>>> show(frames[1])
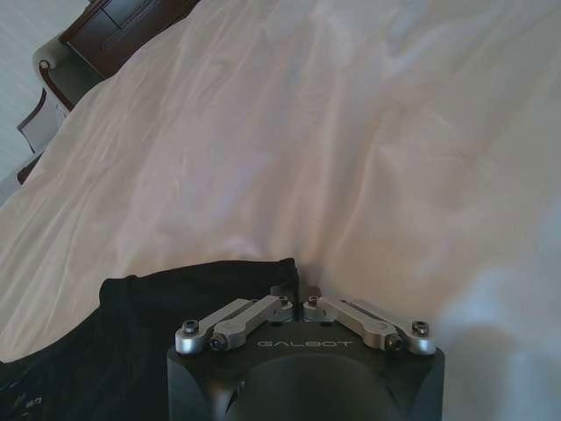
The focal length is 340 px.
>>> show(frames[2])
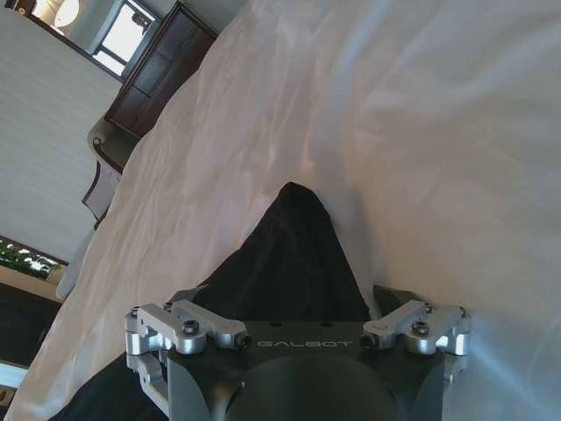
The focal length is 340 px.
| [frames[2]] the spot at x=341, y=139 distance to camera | 29.3 centimeters |
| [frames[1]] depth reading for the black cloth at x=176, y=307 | 23.8 centimeters |
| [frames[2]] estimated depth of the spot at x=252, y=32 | 82.6 centimeters |
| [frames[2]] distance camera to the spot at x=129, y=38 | 304.5 centimeters |
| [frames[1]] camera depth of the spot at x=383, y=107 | 25.1 centimeters |
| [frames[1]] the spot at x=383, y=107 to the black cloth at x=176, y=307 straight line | 20.6 centimeters |
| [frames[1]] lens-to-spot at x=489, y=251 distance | 14.4 centimeters |
